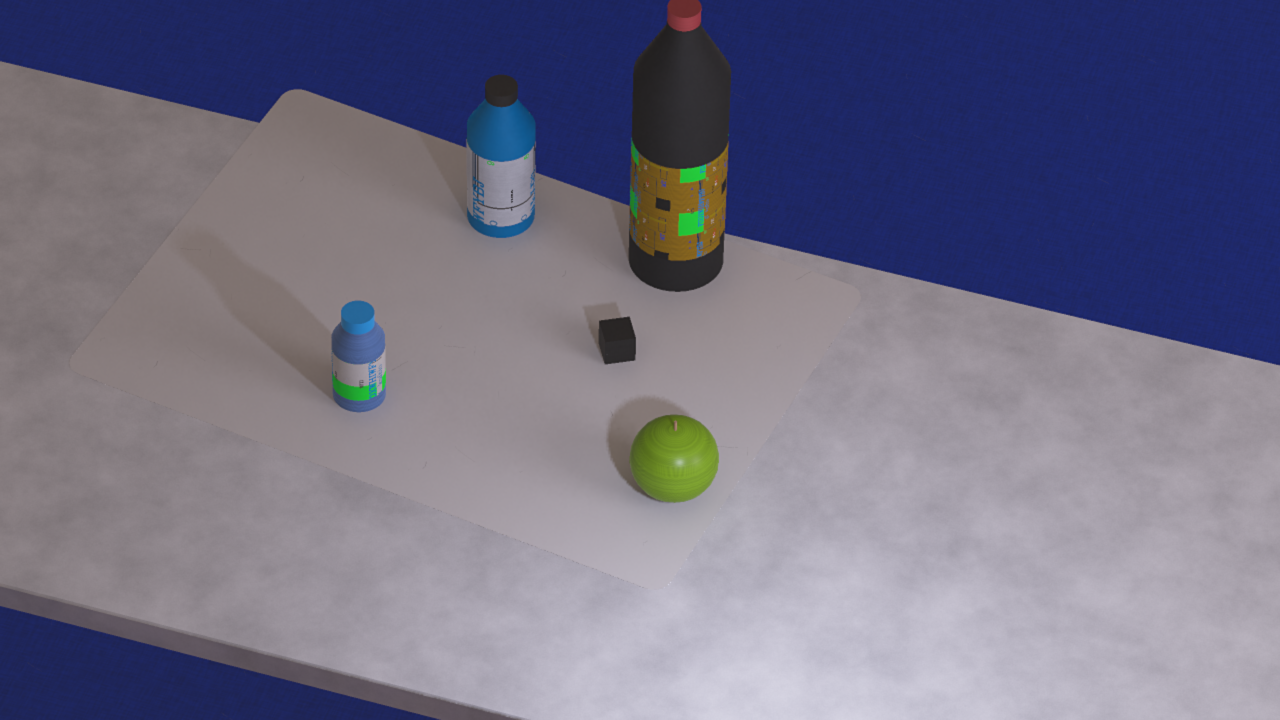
Prompt: How far apart, point to point, are the bottle seen at [358, 359] and the block seen at [617, 340]?
Response: Somewhere around 0.8 feet.

Prompt: How far apart, point to point, are the point at [633, 173] and the point at [383, 335]?
Response: Somewhere around 0.9 feet.

Prompt: How far apart, point to point, are the point at [1253, 713] and the point at [725, 134]?
Response: Somewhere around 2.4 feet.

Prompt: How far apart, point to point, are the point at [731, 61] and the point at [609, 183]?
Response: Somewhere around 0.8 feet.

Prompt: What's the z-distance of the bottle seen at [358, 359] from the camera?
Response: Close to 17.0 feet.

